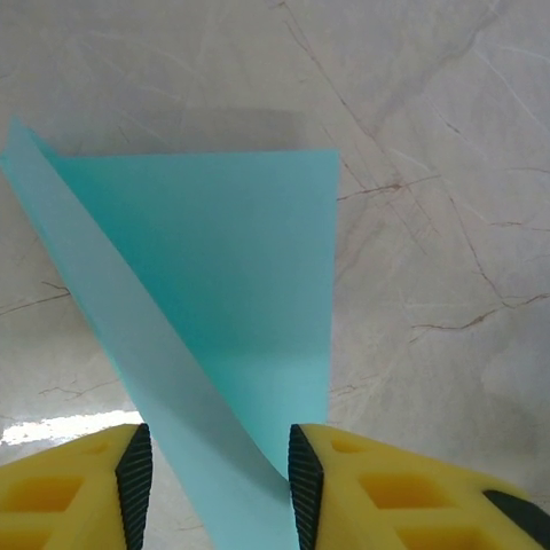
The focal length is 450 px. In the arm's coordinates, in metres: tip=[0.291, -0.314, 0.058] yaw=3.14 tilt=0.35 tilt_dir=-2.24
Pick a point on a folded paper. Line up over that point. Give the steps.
Folded paper: at (234, 264)
Going straight down, the gripper lands at: (202, 405)
Gap right in the image ≈ 0.013 m
Gap up in the image ≈ 0.033 m
Image right, in the arm's axes = (cos(yaw), sin(yaw)) = (cos(3.14), sin(3.14)) = (-1.000, 0.002)
Image up, in the arm's axes = (-sin(yaw), cos(yaw)) = (-0.002, -1.000)
Move = gap right * image right + gap up * image up = 0.013 * (-1.000, 0.002) + 0.033 * (-0.002, -1.000) = (-0.013, -0.033) m
Goal = tip + move = (0.291, -0.314) + (-0.013, -0.033) = (0.278, -0.347) m
Distance to move = sqrt((-0.013)^2 + (-0.033)^2) = 0.035 m
Lined up before moving (within 0.02 m)? 0.035 >= 0.02, so no
